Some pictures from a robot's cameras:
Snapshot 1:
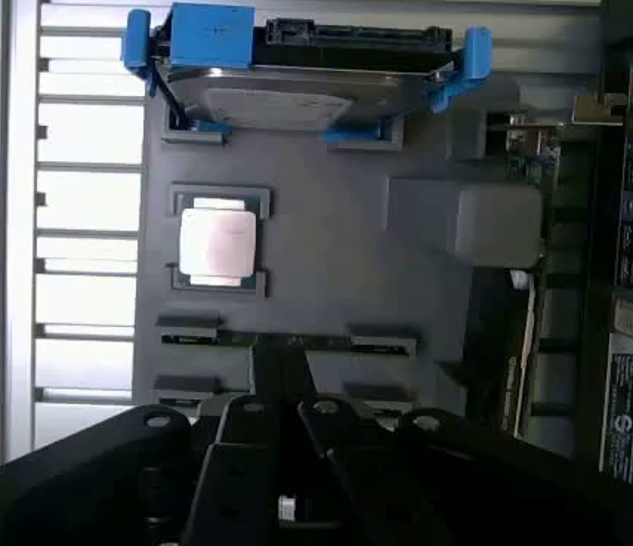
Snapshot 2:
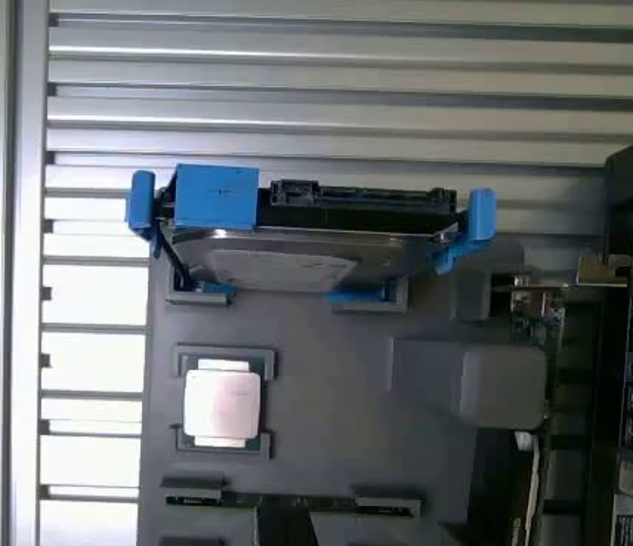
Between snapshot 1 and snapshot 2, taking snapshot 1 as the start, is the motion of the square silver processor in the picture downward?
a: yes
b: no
a: yes

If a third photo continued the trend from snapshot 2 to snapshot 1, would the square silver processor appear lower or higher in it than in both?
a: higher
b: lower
a: higher

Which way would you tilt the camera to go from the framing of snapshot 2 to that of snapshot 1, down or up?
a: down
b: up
a: down

